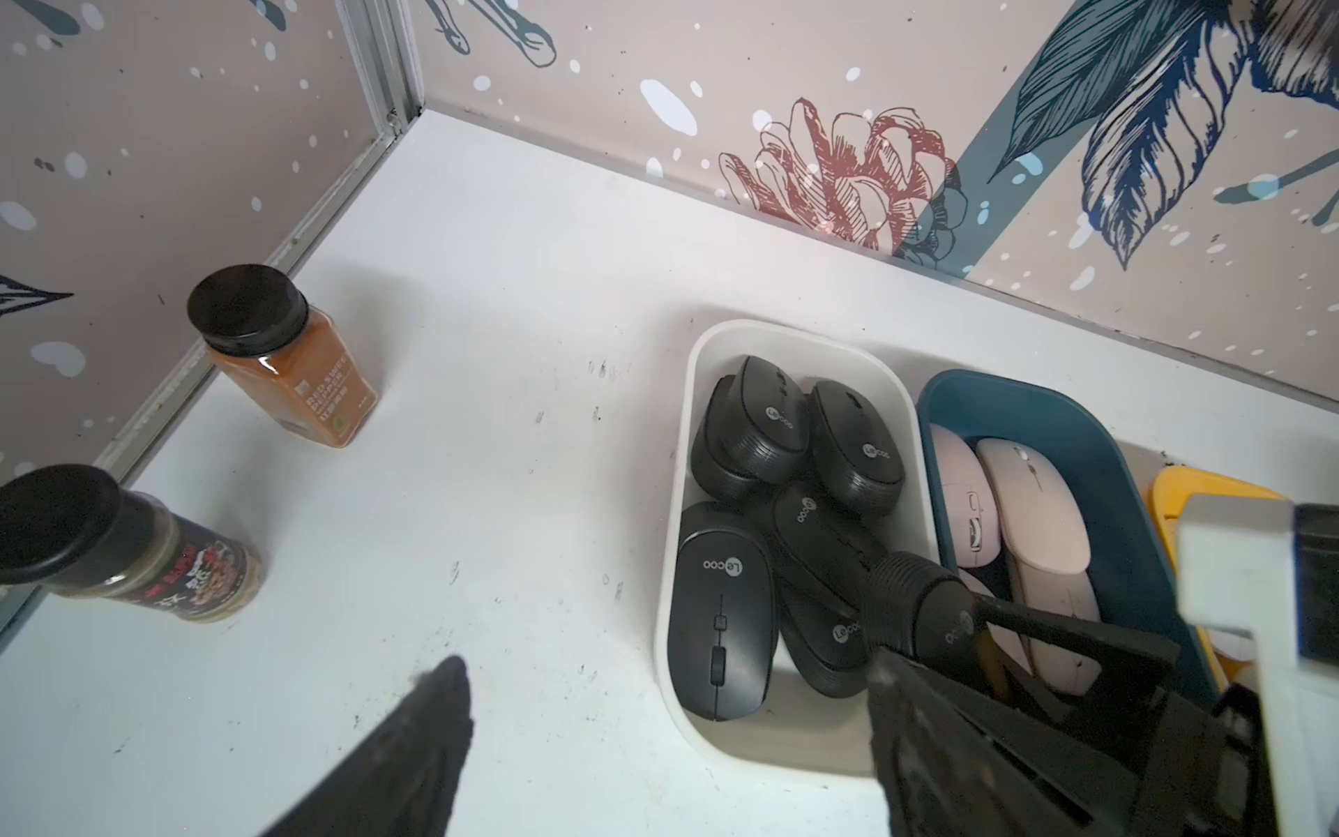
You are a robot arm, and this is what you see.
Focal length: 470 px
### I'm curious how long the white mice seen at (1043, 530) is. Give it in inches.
3.8 inches.

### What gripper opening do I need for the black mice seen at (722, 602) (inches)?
2.2 inches.

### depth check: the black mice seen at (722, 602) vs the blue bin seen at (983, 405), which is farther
The blue bin.

